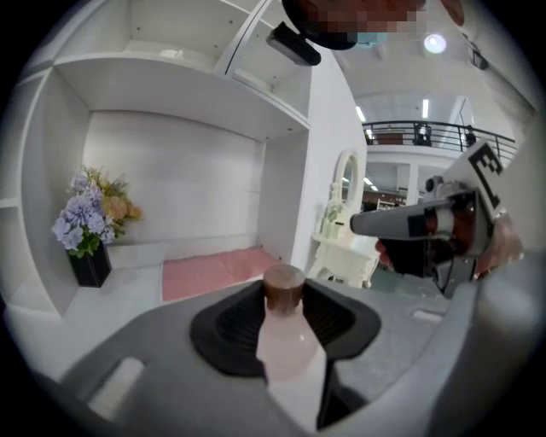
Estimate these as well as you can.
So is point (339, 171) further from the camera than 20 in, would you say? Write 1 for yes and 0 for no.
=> 1
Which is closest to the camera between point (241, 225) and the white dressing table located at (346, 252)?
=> point (241, 225)
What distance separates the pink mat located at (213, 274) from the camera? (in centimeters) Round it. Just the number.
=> 35
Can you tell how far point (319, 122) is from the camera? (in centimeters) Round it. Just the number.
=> 77
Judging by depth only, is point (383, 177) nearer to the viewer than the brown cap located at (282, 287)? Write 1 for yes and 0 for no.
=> 0
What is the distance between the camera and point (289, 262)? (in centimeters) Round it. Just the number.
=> 45
